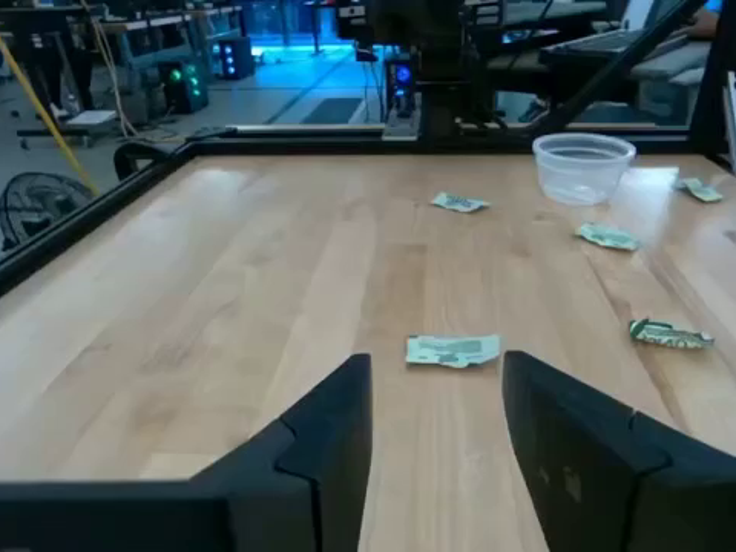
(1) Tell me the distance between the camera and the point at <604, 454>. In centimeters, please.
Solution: Roughly 6.4 cm.
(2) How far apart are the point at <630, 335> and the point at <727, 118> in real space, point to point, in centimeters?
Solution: It's about 46.1 cm.
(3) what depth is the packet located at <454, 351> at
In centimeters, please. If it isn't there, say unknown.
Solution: It's 32.4 cm away.
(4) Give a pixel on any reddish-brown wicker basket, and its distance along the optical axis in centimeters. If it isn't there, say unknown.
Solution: unknown
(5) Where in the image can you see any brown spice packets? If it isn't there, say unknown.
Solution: unknown
